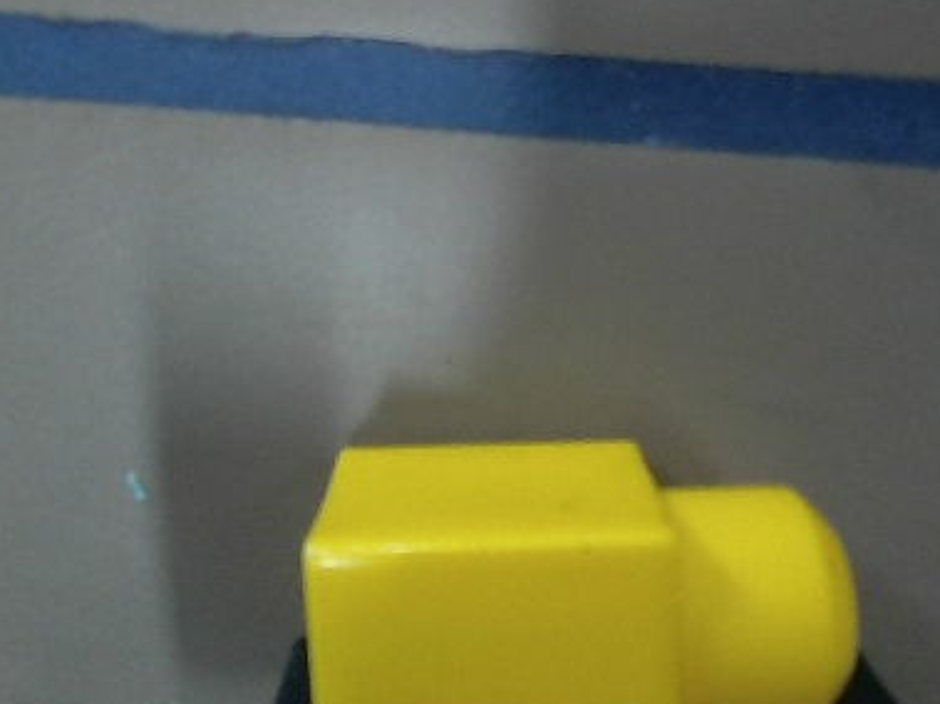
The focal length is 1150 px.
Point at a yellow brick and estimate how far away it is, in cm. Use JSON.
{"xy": [541, 635], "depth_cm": 12.4}
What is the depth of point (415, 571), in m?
0.124
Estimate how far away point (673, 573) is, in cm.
12.4
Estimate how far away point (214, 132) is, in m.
0.159
